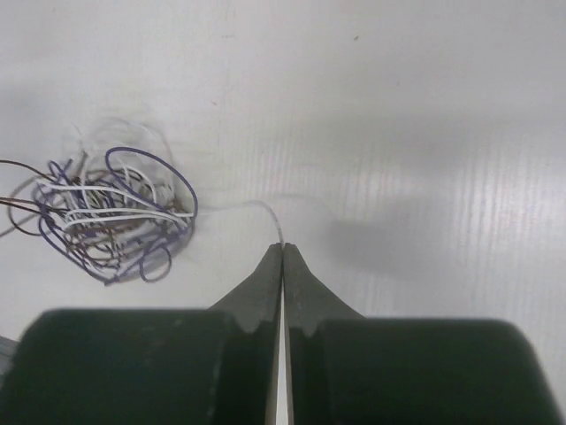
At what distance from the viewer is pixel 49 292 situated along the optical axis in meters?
0.309

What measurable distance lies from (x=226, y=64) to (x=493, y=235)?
19.1cm

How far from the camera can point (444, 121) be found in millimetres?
182

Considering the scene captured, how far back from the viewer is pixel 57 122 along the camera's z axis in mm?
290

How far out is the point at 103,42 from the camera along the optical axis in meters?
0.266

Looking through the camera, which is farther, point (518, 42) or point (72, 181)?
point (72, 181)

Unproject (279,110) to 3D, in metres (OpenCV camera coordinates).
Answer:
(-0.002, -0.065, 0.216)

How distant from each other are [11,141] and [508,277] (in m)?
0.405

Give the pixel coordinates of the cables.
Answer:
(110, 213)

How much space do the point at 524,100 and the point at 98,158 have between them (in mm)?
290

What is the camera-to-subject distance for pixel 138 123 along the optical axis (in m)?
0.258

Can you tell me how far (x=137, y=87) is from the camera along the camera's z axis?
256 millimetres

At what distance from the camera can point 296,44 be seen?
0.686ft

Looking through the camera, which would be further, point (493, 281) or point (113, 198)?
point (113, 198)

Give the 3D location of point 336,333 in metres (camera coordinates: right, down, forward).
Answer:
(0.005, 0.011, 0.032)

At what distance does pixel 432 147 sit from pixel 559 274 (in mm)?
88

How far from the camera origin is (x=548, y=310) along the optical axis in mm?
169

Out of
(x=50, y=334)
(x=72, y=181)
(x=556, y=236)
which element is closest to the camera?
(x=50, y=334)
